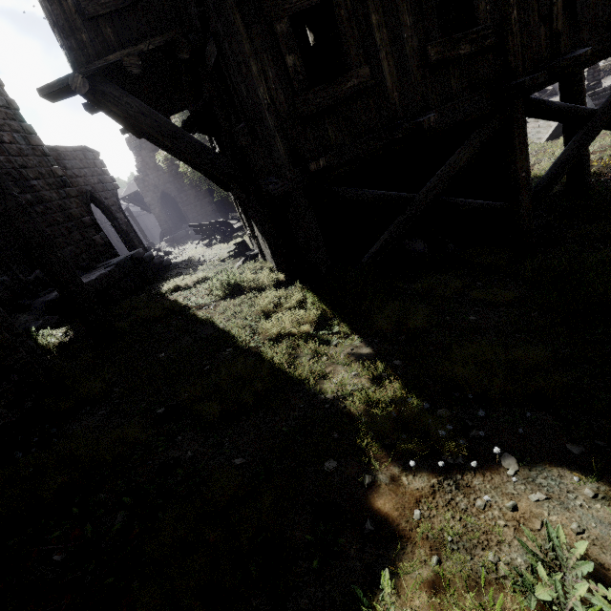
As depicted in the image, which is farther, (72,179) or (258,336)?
(72,179)

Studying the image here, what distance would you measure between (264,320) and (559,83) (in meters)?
11.0

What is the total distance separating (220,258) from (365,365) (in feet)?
34.3

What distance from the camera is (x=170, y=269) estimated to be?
43.9 feet

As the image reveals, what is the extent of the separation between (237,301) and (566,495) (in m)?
6.04

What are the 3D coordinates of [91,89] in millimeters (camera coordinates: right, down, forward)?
(-3908, -3943, 5570)

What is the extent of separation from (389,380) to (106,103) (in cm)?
715

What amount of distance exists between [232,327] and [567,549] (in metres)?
4.55

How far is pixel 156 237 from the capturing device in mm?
50969

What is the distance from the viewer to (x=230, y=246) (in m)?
15.0

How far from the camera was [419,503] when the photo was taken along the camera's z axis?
2.00 metres

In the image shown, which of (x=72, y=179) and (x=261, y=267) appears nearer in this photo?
(x=261, y=267)

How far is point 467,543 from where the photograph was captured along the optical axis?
1.73 m

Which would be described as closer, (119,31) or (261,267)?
(119,31)

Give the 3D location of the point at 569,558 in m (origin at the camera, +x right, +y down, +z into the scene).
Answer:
(1.37, 1.31, 1.58)

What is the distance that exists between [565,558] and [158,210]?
34961 mm

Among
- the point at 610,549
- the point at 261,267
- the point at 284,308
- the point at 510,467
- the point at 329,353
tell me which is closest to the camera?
the point at 610,549

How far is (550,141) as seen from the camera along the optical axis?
1611 centimetres

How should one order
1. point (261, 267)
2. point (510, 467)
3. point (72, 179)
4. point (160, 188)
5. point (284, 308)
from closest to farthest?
point (510, 467) → point (284, 308) → point (261, 267) → point (72, 179) → point (160, 188)

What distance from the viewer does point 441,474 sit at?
214 cm

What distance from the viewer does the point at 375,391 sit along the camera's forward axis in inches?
117

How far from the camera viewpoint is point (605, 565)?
1.53m

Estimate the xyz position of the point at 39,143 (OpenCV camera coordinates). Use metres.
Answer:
(-10.44, -6.35, 11.99)
